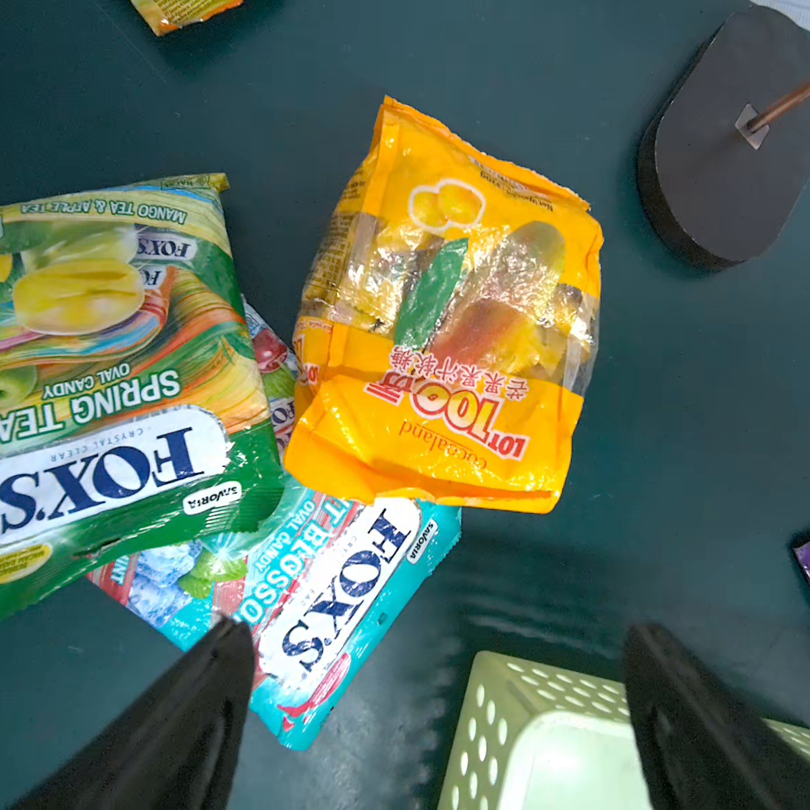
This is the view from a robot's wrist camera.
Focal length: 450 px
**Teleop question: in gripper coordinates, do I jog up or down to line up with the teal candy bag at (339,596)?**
down

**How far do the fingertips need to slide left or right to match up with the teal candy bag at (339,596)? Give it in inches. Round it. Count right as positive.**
-2

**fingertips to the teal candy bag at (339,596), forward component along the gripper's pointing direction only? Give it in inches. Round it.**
3

